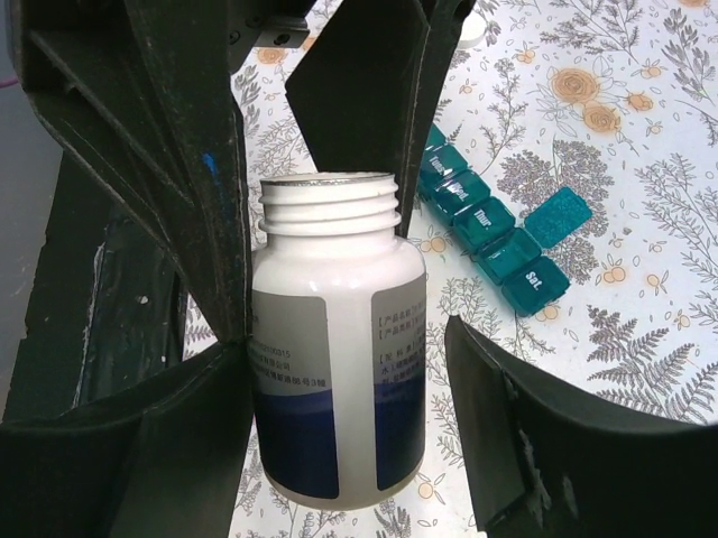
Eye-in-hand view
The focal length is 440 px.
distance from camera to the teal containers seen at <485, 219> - 31.9cm
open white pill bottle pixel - <337, 370>
